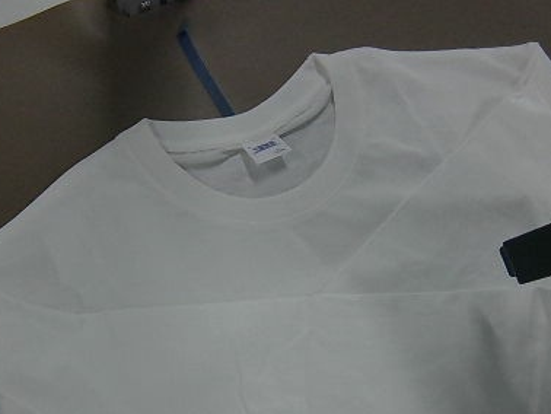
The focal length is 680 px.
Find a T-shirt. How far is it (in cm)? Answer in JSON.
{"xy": [274, 382], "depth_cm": 44.9}
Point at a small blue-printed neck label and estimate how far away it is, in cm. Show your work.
Pixel: (268, 149)
Edges: (247, 155), (285, 144)
Apparent size = √((285 - 247)² + (155 - 144)²) = 40 px
Physical size ≈ 3.1 cm
Depth = focal length · physical size / apparent size = 680 · 3.1 / 40 = 52.7 cm
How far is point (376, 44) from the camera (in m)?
0.565
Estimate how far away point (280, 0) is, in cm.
56.6
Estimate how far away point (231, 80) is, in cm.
53.0
